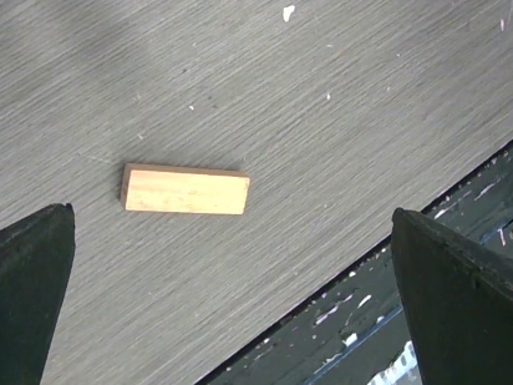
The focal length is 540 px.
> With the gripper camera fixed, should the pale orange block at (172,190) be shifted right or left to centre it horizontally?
right
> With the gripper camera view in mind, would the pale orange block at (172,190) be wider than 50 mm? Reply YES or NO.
NO
